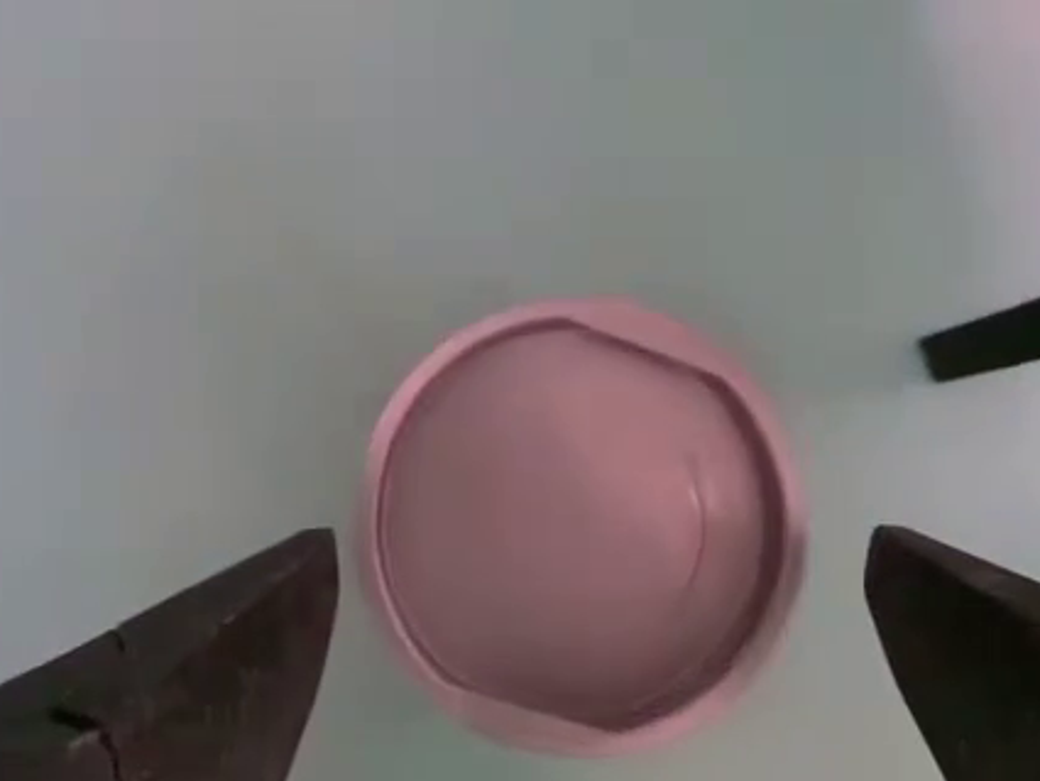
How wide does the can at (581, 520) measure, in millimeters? 64 millimeters
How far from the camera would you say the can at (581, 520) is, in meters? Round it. 0.12 meters
